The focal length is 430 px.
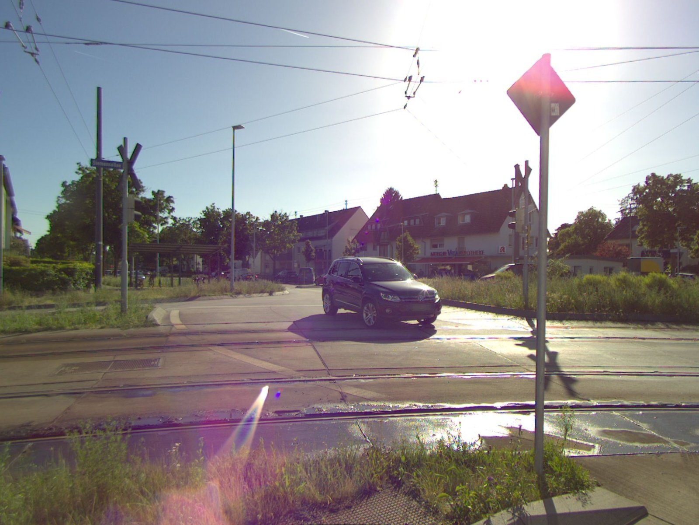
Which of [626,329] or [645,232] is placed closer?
[626,329]

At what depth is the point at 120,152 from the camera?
452 inches

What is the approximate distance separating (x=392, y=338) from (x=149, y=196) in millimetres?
43517

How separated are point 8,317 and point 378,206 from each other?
60.3 meters

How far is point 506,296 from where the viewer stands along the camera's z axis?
13713 mm

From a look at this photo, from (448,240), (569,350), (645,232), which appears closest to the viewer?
(569,350)

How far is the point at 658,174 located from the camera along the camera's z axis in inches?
1683

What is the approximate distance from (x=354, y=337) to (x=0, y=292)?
15097 millimetres

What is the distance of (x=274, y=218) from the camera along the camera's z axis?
6737cm

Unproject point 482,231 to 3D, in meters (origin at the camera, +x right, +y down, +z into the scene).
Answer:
(14.66, -3.29, 47.43)

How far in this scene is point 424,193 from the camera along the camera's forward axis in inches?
2426

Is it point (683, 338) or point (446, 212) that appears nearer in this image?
point (683, 338)

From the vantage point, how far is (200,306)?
14053mm

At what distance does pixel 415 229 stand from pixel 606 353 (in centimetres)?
4885

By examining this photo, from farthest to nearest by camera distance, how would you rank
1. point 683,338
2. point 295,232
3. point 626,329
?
1. point 295,232
2. point 626,329
3. point 683,338

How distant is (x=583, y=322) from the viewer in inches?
429

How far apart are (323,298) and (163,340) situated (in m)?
5.49

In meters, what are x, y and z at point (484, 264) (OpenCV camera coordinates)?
(16.29, 0.23, 52.13)

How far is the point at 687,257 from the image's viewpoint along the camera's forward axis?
62.2 meters

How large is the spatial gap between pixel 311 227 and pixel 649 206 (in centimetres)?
5012

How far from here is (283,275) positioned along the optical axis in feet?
180

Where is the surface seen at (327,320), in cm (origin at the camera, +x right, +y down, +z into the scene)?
(-57, 144, 1105)

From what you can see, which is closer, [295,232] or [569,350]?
[569,350]
